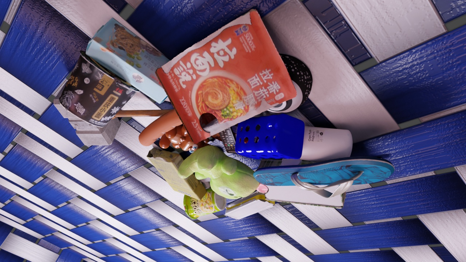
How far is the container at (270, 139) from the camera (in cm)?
68.7
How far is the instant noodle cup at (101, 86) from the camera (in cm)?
69.3
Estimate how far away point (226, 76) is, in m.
0.568
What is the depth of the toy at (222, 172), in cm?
83.0
